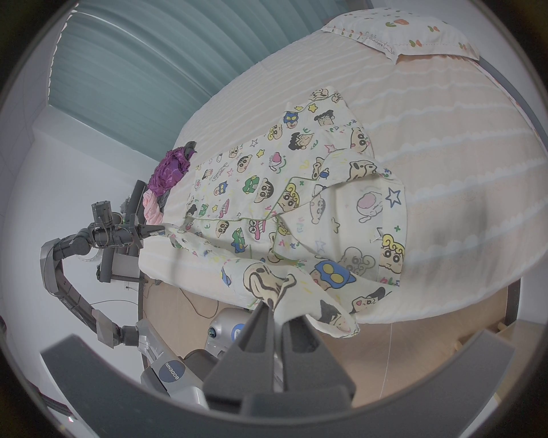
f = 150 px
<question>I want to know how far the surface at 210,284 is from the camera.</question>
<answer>32 centimeters</answer>
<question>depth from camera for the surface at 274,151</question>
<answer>32 centimeters</answer>
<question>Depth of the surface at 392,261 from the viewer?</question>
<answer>15 centimeters</answer>
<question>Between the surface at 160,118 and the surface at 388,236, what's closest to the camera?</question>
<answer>the surface at 388,236</answer>
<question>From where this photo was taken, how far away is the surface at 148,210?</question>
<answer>65 centimeters</answer>
